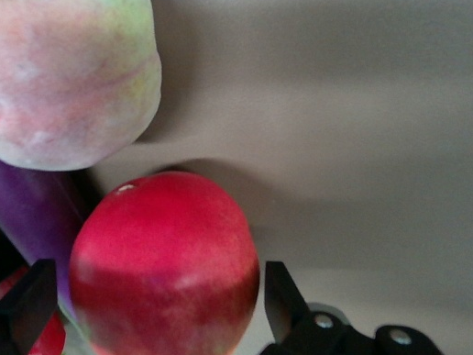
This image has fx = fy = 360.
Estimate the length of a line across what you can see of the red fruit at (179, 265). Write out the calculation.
Actual size ~ 7.0 cm
Endpoints: (71, 265), (258, 265)
Apparent size = 258 - 71 = 187 px
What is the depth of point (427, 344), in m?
0.094
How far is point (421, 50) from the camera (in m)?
0.126
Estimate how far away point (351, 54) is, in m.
0.133
